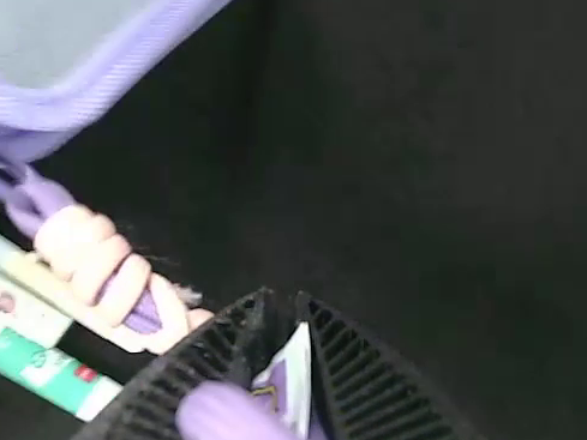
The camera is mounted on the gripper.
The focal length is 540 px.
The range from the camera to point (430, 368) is 28.4 centimeters.
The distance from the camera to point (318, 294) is 27.7 centimeters.
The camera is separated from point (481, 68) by 29.4 centimeters.
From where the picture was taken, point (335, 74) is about 28.2 centimeters away.
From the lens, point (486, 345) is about 29.0 centimeters away.
